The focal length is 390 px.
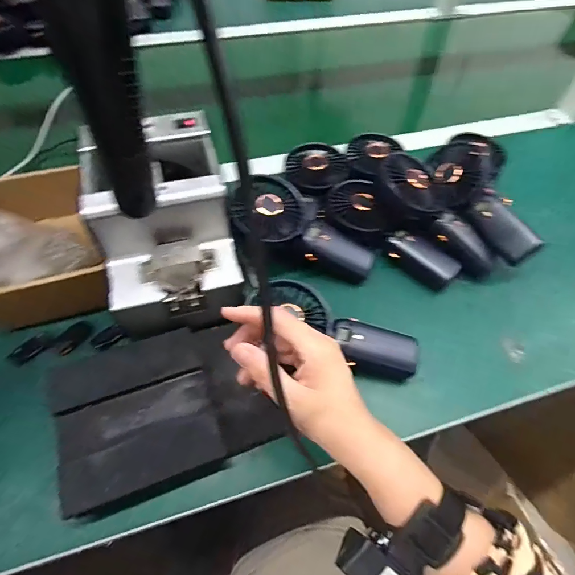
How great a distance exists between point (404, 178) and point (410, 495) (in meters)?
0.33

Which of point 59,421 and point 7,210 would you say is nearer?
point 59,421

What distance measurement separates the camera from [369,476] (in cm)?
28.5

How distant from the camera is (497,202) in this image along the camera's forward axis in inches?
18.82

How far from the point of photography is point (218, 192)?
1.147 ft

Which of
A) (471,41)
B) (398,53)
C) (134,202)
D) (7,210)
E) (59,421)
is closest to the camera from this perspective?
(134,202)

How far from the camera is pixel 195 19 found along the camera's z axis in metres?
1.00

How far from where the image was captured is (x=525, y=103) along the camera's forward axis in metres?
1.28

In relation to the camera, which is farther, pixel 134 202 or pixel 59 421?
pixel 59 421

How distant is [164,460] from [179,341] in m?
0.11

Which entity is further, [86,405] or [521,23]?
[521,23]

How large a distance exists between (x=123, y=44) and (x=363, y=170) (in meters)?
0.38

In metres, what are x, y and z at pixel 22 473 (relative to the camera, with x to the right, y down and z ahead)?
(-0.257, 0.181, 0.375)

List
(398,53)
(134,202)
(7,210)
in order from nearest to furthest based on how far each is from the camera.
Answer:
(134,202) → (7,210) → (398,53)

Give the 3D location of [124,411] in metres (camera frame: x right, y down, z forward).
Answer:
(-0.153, 0.117, 0.362)

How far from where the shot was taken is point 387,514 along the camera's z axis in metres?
0.28

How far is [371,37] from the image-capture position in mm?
1165

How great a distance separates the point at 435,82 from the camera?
111.9cm

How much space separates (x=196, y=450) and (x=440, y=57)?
1183mm

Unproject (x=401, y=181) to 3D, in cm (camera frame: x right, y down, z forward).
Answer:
(13.5, -12.5, 45.6)

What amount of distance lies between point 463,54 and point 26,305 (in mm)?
1244

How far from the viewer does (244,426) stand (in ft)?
1.17

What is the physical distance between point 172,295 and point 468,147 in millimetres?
420
